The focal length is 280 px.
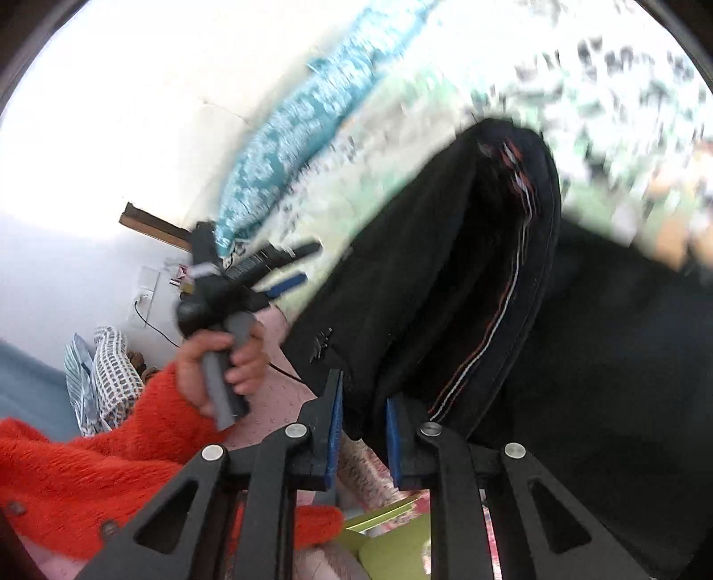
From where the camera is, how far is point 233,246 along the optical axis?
727 mm

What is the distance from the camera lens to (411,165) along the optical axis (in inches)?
13.82

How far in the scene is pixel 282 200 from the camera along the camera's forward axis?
2.335ft

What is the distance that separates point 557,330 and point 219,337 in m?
0.289

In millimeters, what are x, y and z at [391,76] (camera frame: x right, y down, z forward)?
(84, -611, 534)

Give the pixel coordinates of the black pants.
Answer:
(468, 277)

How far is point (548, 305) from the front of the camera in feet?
0.500

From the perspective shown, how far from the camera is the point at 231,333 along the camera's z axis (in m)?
0.266

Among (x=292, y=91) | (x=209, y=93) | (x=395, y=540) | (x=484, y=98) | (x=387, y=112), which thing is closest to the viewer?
(x=395, y=540)

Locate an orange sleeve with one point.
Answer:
(89, 464)

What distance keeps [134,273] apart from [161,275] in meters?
0.125

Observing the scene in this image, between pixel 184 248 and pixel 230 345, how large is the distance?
2.681 feet

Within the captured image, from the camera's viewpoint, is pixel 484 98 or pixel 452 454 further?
pixel 484 98

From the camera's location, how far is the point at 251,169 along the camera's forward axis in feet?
2.182

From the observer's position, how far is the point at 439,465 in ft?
0.203

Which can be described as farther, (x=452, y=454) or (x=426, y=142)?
(x=426, y=142)

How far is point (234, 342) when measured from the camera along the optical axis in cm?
26.3

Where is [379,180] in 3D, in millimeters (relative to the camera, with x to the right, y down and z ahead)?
(31, -198, 396)

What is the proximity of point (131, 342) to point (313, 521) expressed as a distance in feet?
3.790
